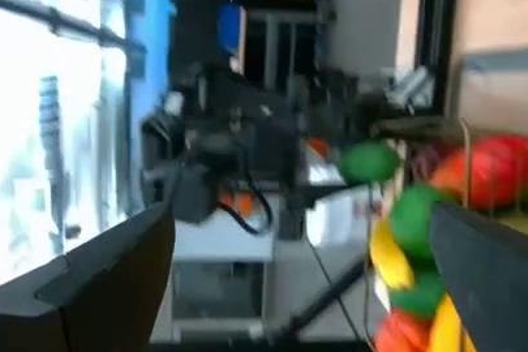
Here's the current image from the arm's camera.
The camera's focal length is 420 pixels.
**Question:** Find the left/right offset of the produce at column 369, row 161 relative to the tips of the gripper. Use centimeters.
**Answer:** 11.5 cm to the right

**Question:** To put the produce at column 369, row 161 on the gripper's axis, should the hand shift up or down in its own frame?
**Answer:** down

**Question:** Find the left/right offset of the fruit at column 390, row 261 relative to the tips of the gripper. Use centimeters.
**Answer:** 11.3 cm to the right

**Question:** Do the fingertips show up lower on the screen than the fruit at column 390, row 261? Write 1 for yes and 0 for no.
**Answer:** 0

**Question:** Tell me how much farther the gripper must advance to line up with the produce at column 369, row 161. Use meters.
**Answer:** 0.351 m

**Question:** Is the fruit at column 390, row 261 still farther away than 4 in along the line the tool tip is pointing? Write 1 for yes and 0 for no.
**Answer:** 1

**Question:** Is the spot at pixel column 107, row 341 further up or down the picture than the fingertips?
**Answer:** down

